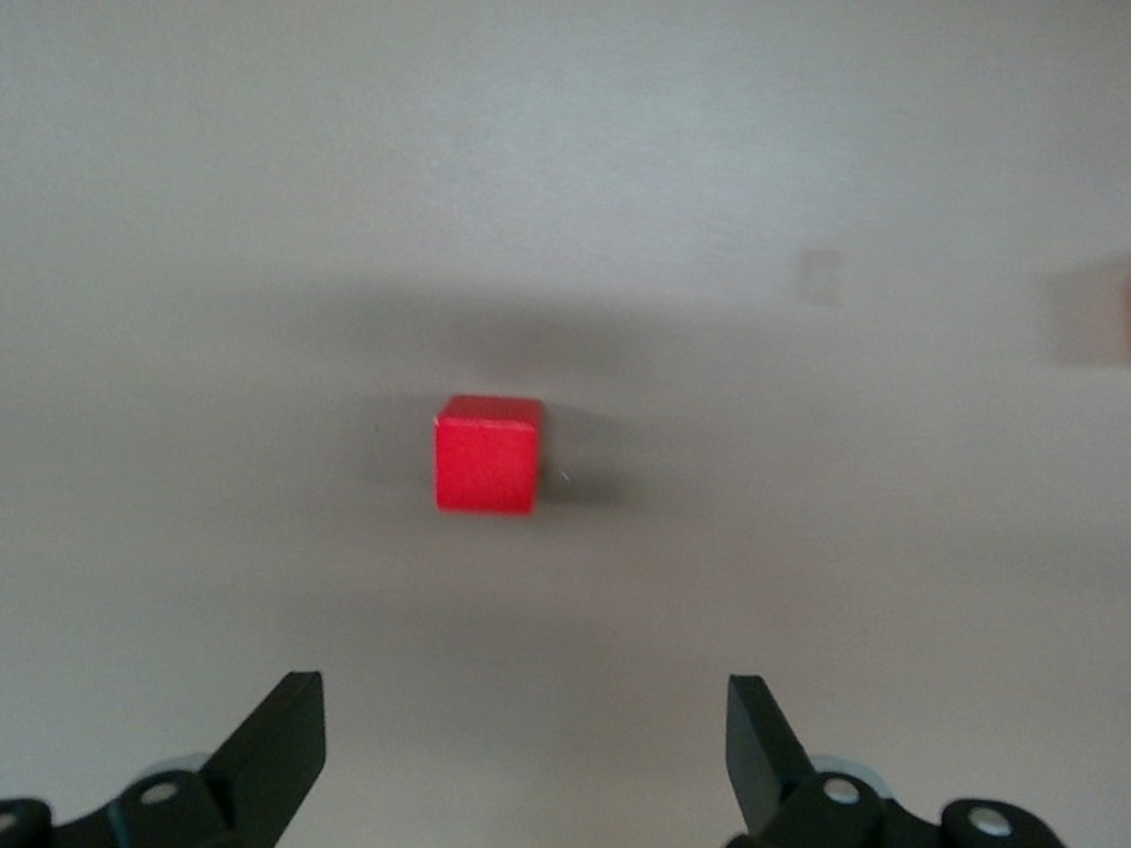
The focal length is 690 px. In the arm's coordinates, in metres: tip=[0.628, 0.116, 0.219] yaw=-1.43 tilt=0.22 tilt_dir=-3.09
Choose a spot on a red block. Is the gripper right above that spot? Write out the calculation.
Red block: at (488, 437)
Going straight down, the gripper lands at: (559, 421)
Error right in the image ≈ -0.032 m
Error up in the image ≈ 0.007 m, ignoring height (the point only appears below the landing spot because of the viewpoint)
Image right, in the arm's axes = (cos(yaw), sin(yaw)) = (cos(-1.43), sin(-1.43)) = (0.140, -0.990)
Image up, in the arm's axes = (-sin(yaw), cos(yaw)) = (0.990, 0.140)
Move = error right × image right + error up × image up = -0.032 × (0.140, -0.990) + 0.007 × (0.990, 0.140) = (0.002, 0.033) m
Goal = tip + move = (0.628, 0.116) + (0.002, 0.033) = (0.630, 0.149) m
Distance to move = √(0.002² + 0.033²) = 0.033 m
Lined up (within 0.02 m)? 0.033 ≥ 0.02, so no
